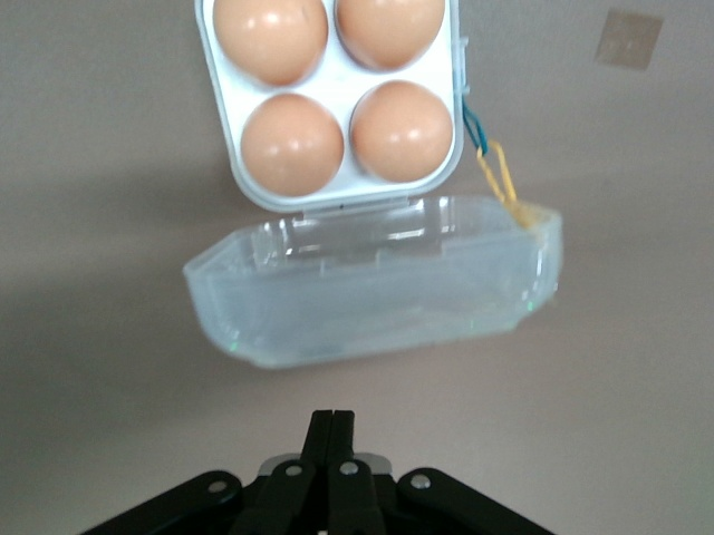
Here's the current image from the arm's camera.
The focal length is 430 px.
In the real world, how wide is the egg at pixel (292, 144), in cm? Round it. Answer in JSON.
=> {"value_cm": 4}
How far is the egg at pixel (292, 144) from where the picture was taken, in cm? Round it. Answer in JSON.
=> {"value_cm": 17}
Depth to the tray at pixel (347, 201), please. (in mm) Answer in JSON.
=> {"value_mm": 191}
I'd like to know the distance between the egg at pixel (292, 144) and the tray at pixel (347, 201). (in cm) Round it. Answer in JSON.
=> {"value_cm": 4}
